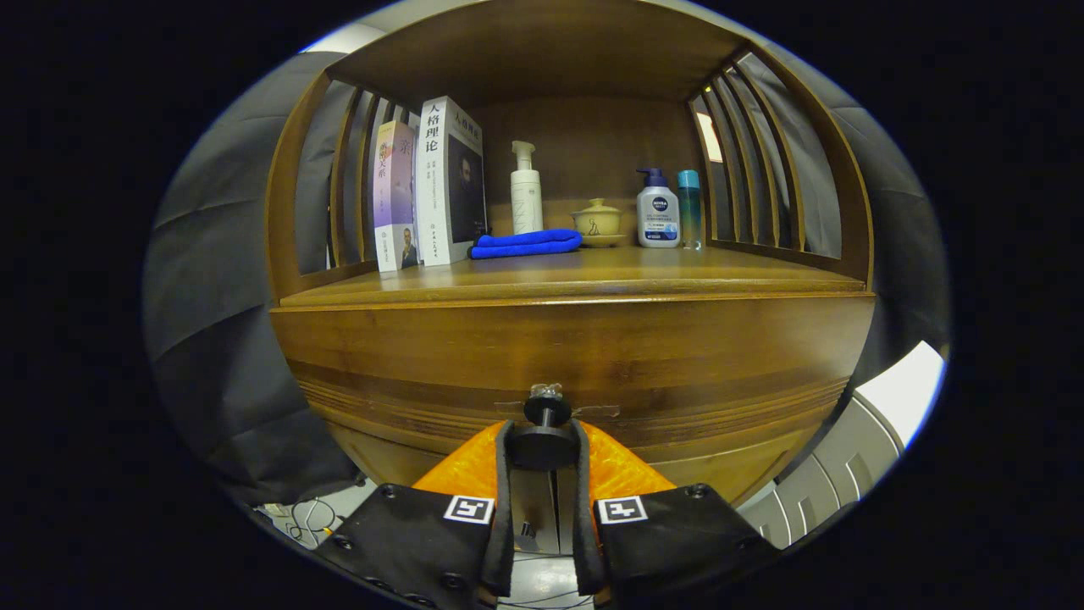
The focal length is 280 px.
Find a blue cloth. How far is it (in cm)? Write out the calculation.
Position in the image: (559, 240)
Endpoints: (471, 247), (582, 239)
Span in pixels = √((582 - 471)² + (247 - 239)²) = 111 px
Actual span ≈ 13.5 cm
Distance = focal length · actual span / span in pixels = 280 · 13.5 / 111 = 34.1 cm
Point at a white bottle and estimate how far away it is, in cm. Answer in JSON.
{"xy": [656, 200], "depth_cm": 34.3}
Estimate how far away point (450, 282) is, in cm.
16.8
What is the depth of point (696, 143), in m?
0.370
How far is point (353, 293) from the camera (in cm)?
16.5
